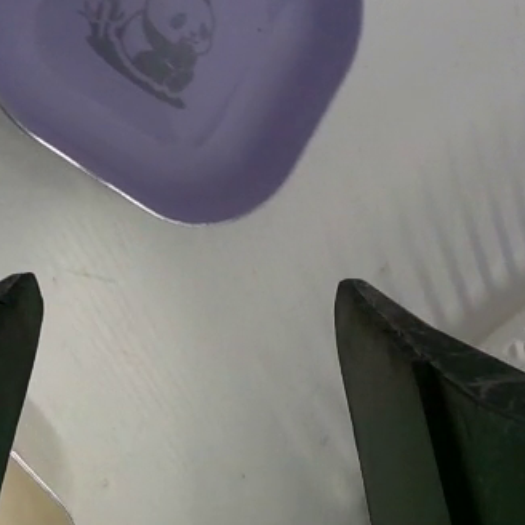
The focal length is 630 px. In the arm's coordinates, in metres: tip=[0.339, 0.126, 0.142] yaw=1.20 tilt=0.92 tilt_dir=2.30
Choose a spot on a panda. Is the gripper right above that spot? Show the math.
Panda: at (167, 13)
Spot straight below the gripper: (42, 236)
Gap right in the image ≈ 0.053 m
Gap up in the image ≈ 0.091 m
Image right, in the arm's axes = (cos(yaw), sin(yaw)) = (cos(1.20), sin(1.20)) = (0.362, 0.932)
Image up, in the arm's axes = (-sin(yaw), cos(yaw)) = (-0.932, 0.362)
Move = gap right × image right + gap up × image up = 0.053 × (0.362, 0.932) + 0.091 × (-0.932, 0.362) = (-0.066, 0.082) m
New position = tip + move = (0.339, 0.126) + (-0.066, 0.082) = (0.273, 0.208) m
Length of the move = √((-0.066)² + 0.082²) = 0.105 m
Lined up (within 0.02 m)? 0.105 ≥ 0.02, so no
